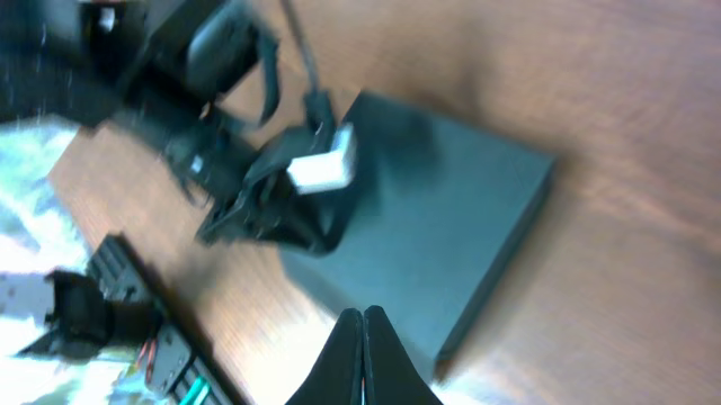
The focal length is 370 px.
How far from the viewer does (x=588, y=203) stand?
0.339m

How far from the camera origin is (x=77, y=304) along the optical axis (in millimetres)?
390

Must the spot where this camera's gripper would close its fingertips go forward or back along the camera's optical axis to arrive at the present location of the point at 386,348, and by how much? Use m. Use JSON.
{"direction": "back", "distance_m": 0.022}

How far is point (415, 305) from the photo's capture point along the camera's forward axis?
293 mm

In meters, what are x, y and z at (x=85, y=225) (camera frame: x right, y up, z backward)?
(-0.509, -0.047, -0.678)

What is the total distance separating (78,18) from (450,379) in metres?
0.382

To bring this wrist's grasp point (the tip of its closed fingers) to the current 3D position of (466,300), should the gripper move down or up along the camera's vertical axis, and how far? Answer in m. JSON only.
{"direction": "down", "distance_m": 0.041}

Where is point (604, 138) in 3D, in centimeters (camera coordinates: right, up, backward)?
(23.9, 6.0, -35.0)

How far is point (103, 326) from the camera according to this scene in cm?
41.2

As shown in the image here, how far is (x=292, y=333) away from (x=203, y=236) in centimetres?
20.2

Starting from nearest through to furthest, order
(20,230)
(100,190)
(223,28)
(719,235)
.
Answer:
1. (223,28)
2. (719,235)
3. (100,190)
4. (20,230)

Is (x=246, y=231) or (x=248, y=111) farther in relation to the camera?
(x=248, y=111)

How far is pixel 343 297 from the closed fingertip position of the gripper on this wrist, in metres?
0.243

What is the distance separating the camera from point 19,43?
174 millimetres

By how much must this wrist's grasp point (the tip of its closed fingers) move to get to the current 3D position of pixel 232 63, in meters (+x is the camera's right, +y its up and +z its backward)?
(-0.080, 0.123, -0.140)

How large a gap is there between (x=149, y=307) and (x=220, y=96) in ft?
1.227

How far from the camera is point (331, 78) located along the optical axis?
0.528m

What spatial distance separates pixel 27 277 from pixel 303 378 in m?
0.300

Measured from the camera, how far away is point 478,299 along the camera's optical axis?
0.302 m

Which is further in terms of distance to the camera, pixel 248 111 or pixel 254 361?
pixel 248 111

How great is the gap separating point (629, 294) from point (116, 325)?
0.537 metres

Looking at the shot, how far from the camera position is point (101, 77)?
20.1 cm

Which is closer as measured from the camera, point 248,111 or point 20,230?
point 248,111

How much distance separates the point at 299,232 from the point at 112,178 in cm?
55.5

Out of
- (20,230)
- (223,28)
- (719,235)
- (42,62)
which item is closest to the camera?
(42,62)

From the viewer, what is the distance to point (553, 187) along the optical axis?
356 mm

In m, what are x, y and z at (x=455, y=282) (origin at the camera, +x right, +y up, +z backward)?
(0.077, -0.064, -0.285)
